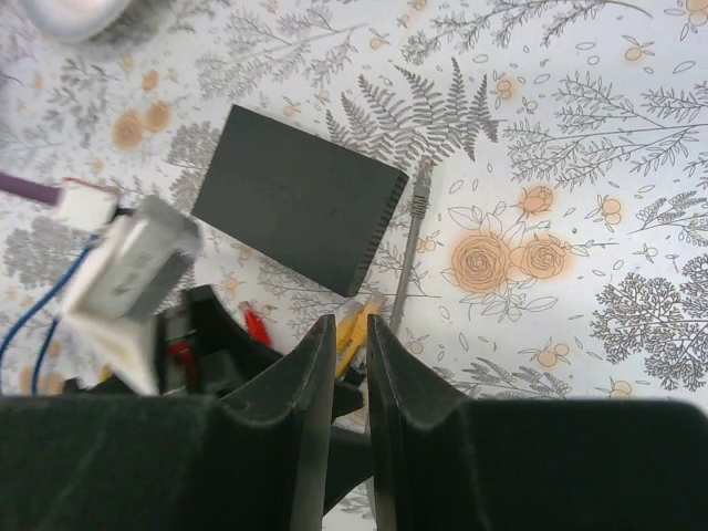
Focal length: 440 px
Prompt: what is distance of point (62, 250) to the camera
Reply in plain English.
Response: In this image, the depth of point (62, 250) is roughly 46.4cm.

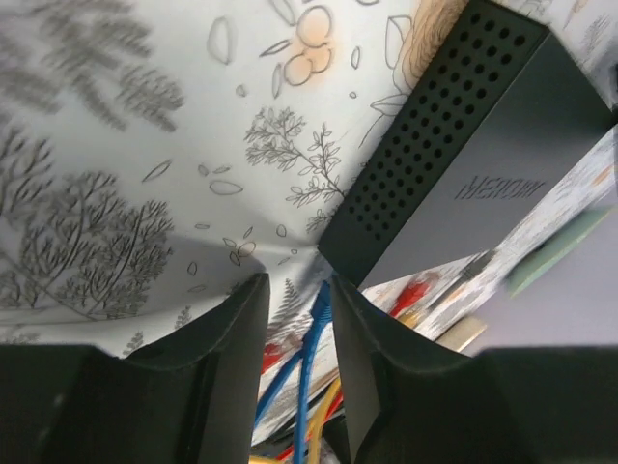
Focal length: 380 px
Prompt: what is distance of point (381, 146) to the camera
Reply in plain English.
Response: In this image, the depth of point (381, 146) is roughly 13.0cm.

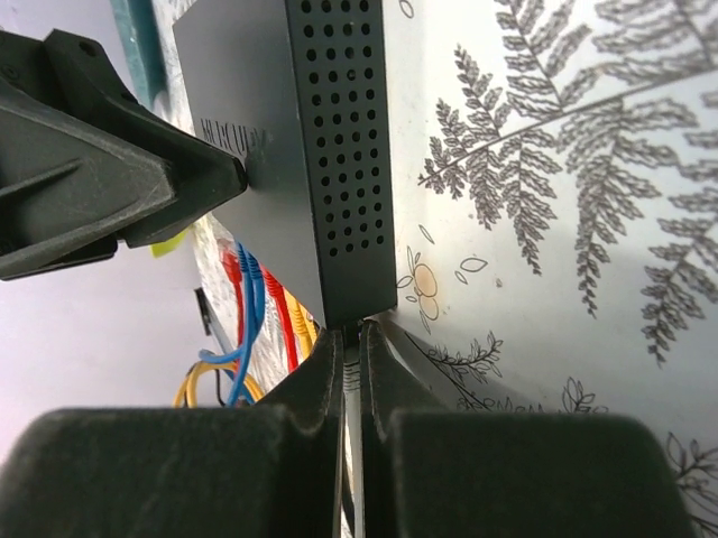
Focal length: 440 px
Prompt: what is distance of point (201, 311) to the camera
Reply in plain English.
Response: In this image, the depth of point (201, 311) is roughly 75.8cm.

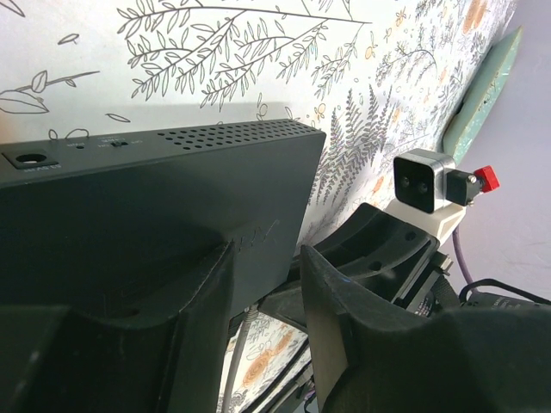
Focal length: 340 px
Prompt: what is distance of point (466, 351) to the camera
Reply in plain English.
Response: In this image, the depth of point (466, 351) is roughly 3.1cm.

